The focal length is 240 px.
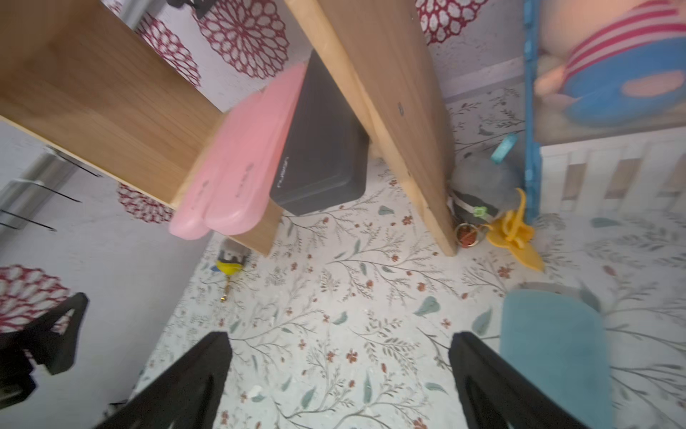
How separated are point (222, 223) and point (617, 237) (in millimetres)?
388

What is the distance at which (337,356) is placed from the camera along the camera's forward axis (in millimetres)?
340

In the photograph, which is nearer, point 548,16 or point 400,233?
point 548,16

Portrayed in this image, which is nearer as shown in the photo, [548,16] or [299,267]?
[548,16]

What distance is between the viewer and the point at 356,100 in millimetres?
148

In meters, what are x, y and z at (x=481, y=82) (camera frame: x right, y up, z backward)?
(0.258, 0.217, -0.436)

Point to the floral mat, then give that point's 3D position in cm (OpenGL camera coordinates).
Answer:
(334, 290), at (-1.0, -12.3, -39.7)

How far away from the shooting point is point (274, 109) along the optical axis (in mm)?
274

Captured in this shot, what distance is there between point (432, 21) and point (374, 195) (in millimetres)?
287

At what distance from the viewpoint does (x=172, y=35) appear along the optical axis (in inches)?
21.75

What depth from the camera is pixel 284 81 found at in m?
0.30

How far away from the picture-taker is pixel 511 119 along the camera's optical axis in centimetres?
36.6

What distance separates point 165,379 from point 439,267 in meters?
0.31

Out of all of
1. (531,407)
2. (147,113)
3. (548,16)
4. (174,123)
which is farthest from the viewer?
(174,123)

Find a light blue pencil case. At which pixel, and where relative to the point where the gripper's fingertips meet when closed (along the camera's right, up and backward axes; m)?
(553, 352), offset (0.200, -0.075, -0.130)

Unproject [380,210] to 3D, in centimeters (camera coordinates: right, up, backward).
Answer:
(7.2, 0.0, -42.3)

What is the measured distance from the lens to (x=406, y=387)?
27.6cm

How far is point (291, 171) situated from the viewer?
0.17 metres

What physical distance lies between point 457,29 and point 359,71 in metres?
0.38
